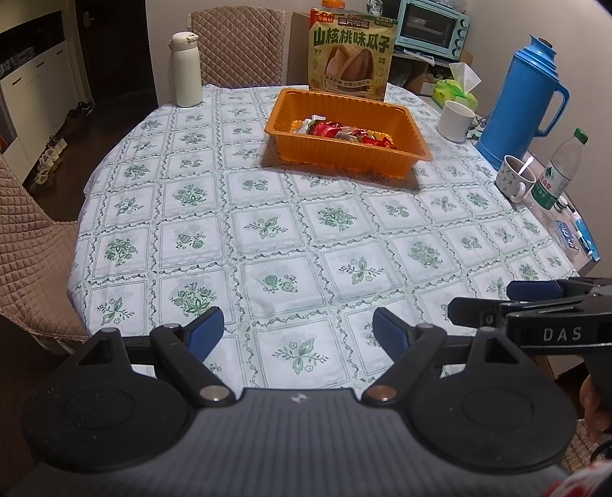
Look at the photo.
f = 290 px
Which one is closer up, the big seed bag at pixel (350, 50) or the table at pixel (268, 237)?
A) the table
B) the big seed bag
A
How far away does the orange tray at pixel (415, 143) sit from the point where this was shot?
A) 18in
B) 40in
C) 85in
A
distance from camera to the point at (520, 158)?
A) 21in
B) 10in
A
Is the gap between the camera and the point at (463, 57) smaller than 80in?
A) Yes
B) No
A
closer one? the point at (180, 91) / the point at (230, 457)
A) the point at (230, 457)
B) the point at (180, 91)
A
